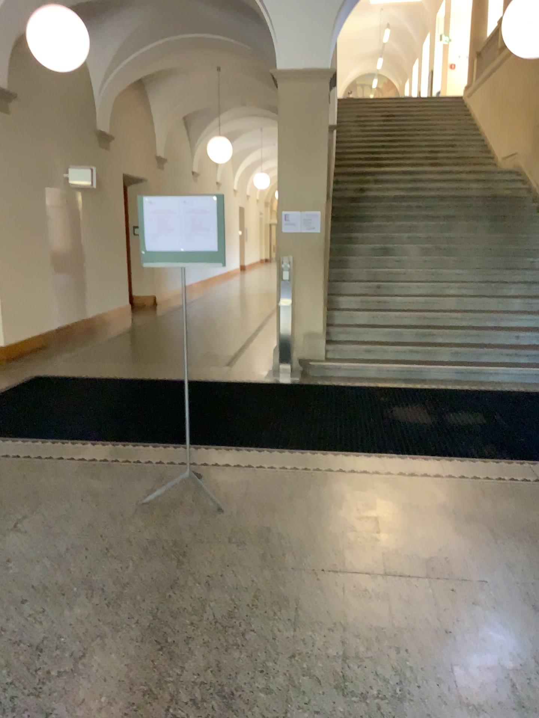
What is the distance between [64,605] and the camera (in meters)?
2.57

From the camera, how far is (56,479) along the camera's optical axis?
388 cm

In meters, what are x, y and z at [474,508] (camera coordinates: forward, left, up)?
(3.49, -1.20, -0.91)

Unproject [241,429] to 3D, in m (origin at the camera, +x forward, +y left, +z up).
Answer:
(4.73, 0.21, -0.61)

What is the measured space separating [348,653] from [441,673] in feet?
1.12

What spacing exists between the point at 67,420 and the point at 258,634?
117 inches

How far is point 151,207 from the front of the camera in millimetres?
3348

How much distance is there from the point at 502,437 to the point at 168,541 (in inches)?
109

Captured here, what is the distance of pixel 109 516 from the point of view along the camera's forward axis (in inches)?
134

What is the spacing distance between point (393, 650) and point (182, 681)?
81cm

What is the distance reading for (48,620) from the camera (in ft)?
8.14

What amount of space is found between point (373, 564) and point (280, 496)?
87 centimetres

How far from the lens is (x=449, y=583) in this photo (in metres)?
2.74

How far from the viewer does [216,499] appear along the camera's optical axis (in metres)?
3.61

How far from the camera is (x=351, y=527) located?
3.28 metres

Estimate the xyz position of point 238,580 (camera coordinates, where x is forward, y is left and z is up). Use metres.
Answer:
(2.77, 0.14, -1.06)

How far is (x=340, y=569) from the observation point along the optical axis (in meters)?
2.87
